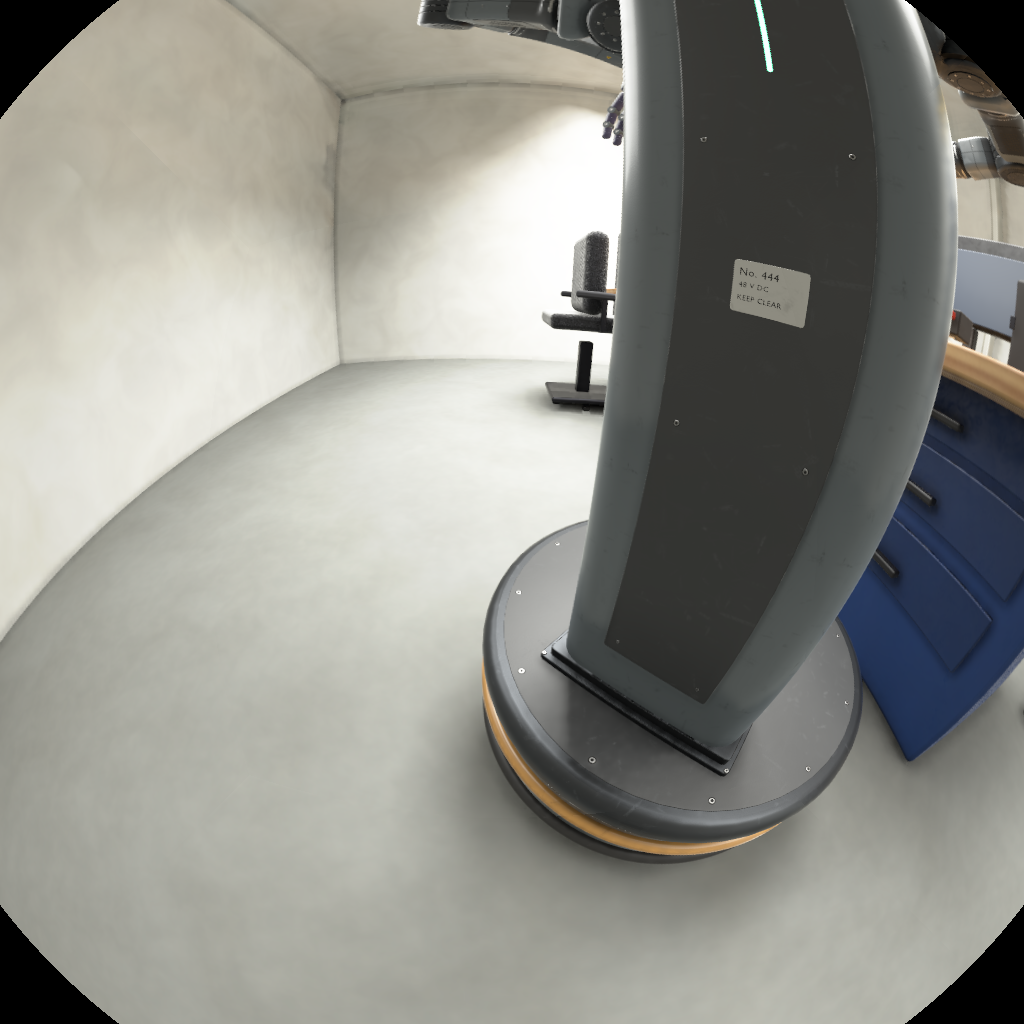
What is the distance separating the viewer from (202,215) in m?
1.21

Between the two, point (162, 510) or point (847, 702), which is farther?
point (162, 510)

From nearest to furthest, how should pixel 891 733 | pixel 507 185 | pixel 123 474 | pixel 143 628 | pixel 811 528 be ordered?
pixel 811 528, pixel 891 733, pixel 143 628, pixel 123 474, pixel 507 185

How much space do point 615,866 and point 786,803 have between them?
28.8cm

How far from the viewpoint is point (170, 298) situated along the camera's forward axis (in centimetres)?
121.6

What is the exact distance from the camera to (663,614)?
299 mm

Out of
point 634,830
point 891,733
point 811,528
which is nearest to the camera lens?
point 811,528

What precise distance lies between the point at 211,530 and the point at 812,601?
1487 mm

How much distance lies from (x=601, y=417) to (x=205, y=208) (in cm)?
266.5

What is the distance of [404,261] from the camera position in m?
3.07

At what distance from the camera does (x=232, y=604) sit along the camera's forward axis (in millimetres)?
791

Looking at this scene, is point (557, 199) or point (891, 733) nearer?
point (891, 733)

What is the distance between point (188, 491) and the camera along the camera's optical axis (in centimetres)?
126.9

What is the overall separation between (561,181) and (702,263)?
3849mm

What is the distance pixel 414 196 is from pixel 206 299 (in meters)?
2.28

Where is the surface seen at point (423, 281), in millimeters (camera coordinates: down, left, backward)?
(-2193, 842, -3192)

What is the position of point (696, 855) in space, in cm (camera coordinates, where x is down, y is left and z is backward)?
(44.2, -23.8, -32.1)

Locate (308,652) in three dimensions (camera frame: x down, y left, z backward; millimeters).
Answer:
(297, 430, -708)

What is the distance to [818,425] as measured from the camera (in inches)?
6.64

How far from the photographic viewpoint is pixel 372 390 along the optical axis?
2525mm

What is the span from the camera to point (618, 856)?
1.110 ft

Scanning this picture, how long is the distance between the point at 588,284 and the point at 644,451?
73.41 inches
